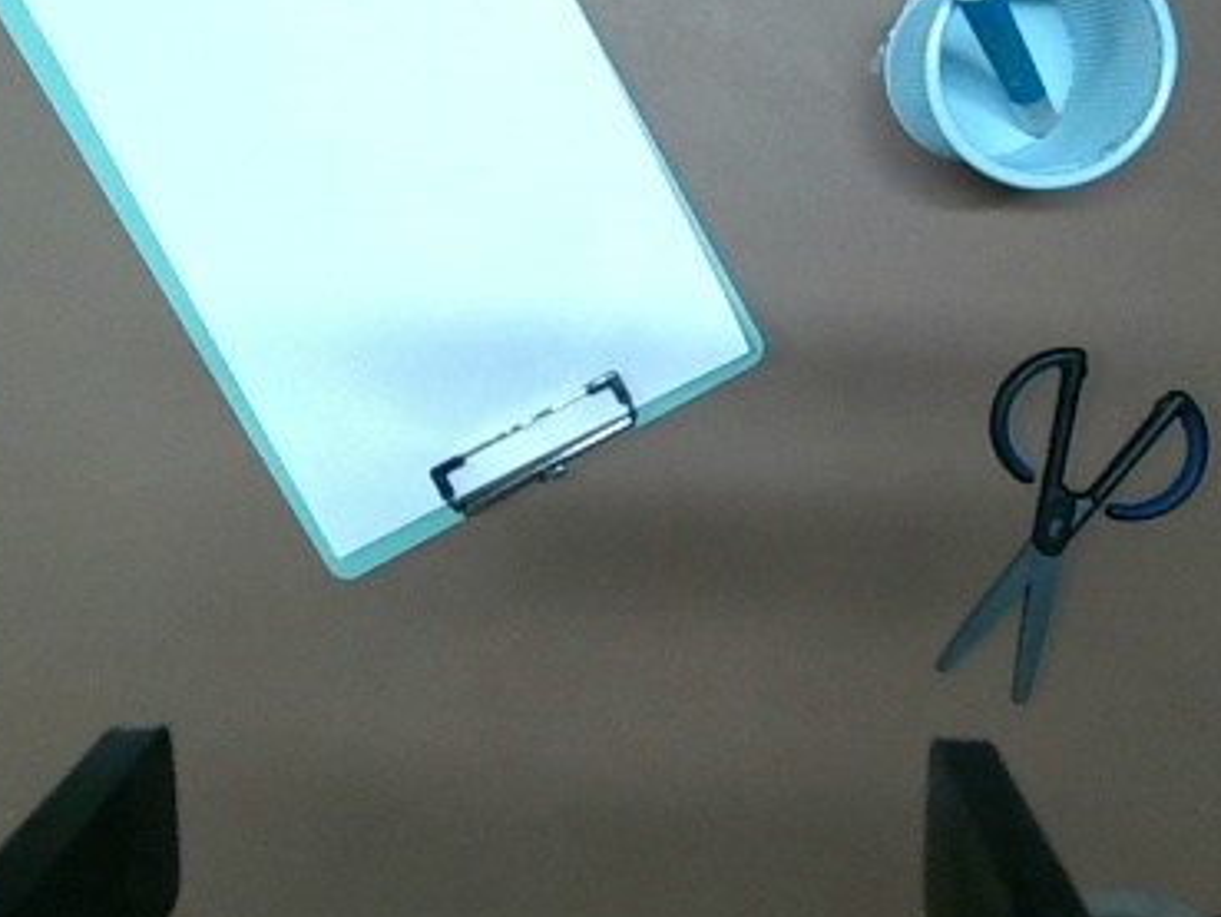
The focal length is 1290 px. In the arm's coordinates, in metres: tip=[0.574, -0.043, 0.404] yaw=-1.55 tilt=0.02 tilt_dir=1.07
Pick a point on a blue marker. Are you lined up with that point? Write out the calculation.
Blue marker: at (1004, 54)
Going straight down, the gripper lands at: (633, 345)
Gap right in the image ≈ 0.143 m
Gap up in the image ≈ 0.119 m
Image right, in the arm's axes = (cos(yaw), sin(yaw)) = (cos(-1.55), sin(-1.55)) = (0.021, -1.000)
Image up, in the arm's axes = (-sin(yaw), cos(yaw)) = (1.000, 0.021)
Move = gap right × image right + gap up × image up = 0.143 × (0.021, -1.000) + 0.119 × (1.000, 0.021) = (0.122, -0.141) m
Goal = tip + move = (0.574, -0.043) + (0.122, -0.141) = (0.696, -0.184) m
Length of the move = √(0.122² + (-0.141)²) = 0.186 m
Lined up (within 0.02 m)? 0.186 ≥ 0.02, so no
